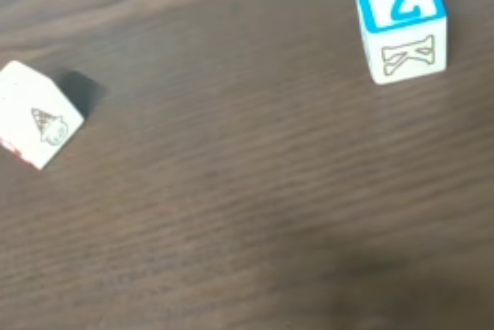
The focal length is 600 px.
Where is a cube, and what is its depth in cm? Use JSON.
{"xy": [400, 6], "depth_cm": 22.2}
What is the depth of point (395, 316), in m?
0.19
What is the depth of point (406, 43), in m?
0.22
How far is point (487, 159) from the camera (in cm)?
21.3
